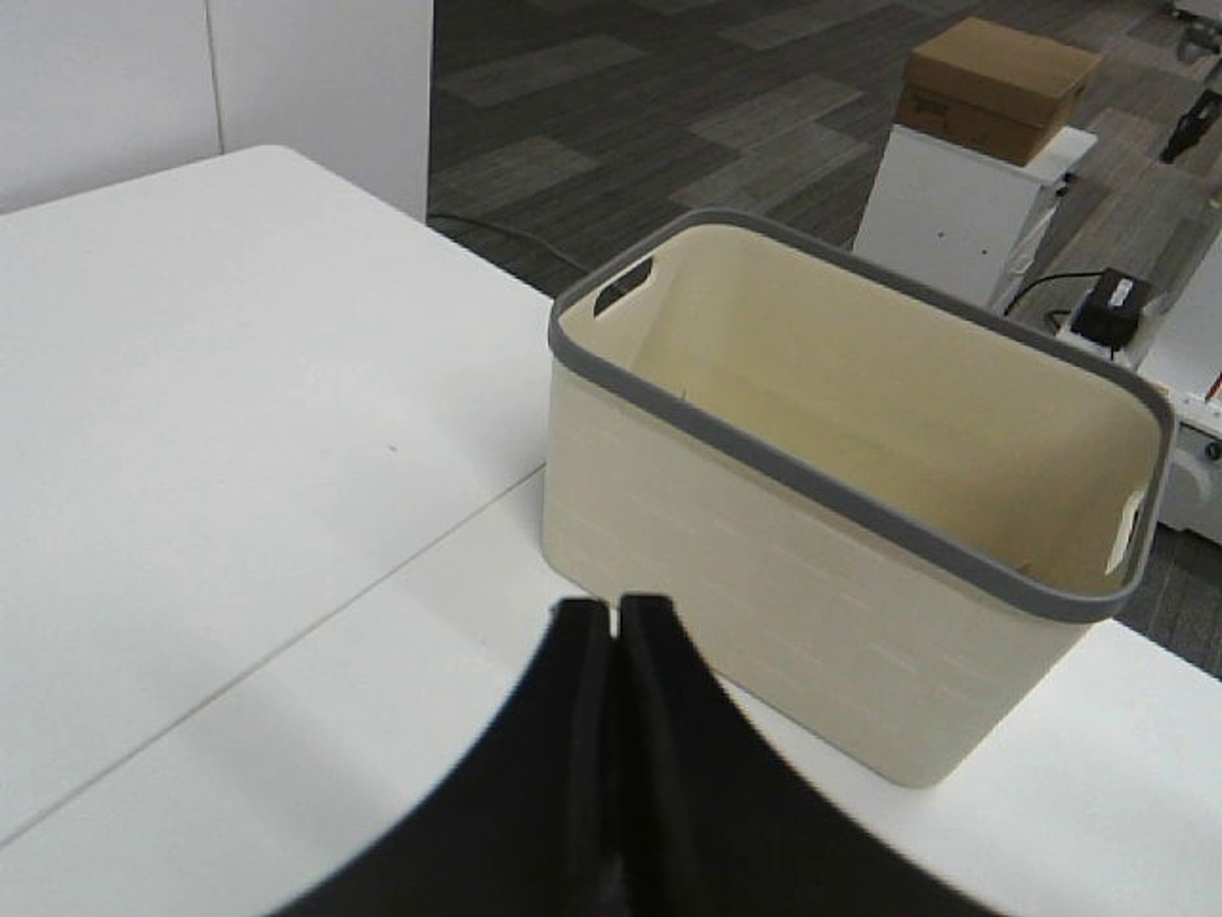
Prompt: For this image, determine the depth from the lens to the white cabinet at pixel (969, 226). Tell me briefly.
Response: Somewhere near 229.1 cm.

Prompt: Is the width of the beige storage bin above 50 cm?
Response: no

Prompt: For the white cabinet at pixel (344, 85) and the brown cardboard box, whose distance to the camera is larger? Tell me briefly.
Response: The brown cardboard box, by depth.

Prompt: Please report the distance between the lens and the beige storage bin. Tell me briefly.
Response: Depth: 49.5 cm.

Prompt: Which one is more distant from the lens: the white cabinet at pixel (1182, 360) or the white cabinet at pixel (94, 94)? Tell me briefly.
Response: The white cabinet at pixel (1182, 360), I'd say.

